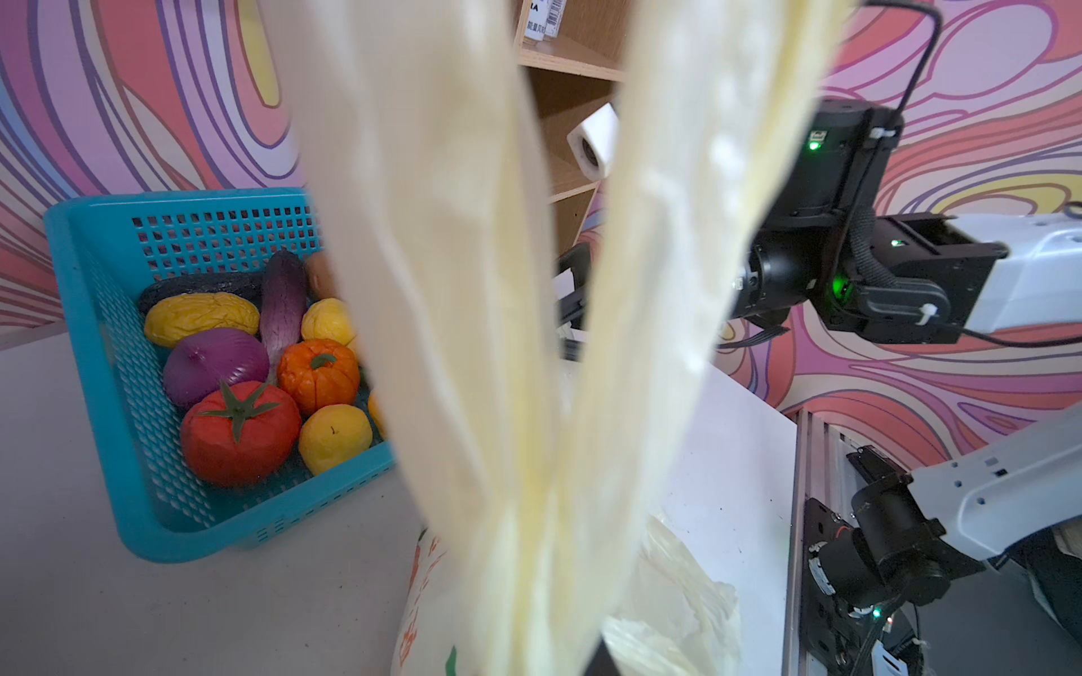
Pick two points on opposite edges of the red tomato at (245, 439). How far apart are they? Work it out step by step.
Physical size ~ 7.5 cm
Opposite edges: (212, 393), (269, 473)
Apparent size = sqrt((269 - 212)**2 + (473 - 393)**2) = 98 px
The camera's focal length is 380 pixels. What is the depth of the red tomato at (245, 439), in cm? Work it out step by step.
Depth = focal length * physical size / apparent size = 380 * 7.5 / 98 = 29.1 cm
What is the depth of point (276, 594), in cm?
27.9
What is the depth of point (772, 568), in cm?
43.6
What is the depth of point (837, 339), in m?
0.624
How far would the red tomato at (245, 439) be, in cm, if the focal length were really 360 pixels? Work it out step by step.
Depth = focal length * physical size / apparent size = 360 * 7.5 / 98 = 27.6 cm
